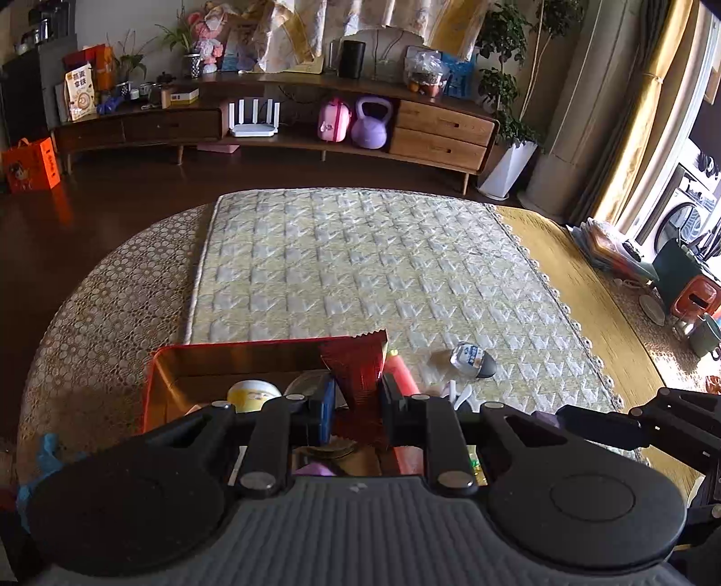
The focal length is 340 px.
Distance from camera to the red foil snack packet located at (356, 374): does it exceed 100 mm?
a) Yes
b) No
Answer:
a) Yes
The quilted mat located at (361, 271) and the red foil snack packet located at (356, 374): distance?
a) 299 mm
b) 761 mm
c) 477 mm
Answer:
a) 299 mm
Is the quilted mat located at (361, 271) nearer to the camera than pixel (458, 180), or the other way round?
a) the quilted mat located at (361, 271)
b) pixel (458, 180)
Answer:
a) the quilted mat located at (361, 271)
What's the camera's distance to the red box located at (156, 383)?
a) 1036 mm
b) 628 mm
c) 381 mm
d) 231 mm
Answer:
d) 231 mm
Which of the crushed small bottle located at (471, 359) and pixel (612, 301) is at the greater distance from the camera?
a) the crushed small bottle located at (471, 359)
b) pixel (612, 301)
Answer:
b) pixel (612, 301)
